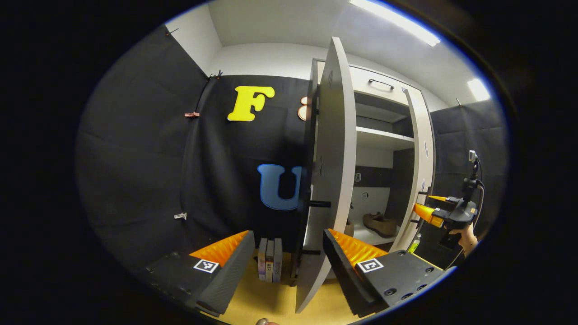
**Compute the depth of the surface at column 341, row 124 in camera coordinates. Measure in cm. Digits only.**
17.0

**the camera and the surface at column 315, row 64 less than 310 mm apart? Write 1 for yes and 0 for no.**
0

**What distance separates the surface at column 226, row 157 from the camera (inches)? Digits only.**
32.0

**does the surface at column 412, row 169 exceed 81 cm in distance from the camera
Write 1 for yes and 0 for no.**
0

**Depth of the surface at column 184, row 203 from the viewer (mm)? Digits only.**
720

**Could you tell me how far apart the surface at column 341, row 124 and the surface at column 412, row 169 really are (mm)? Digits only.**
604

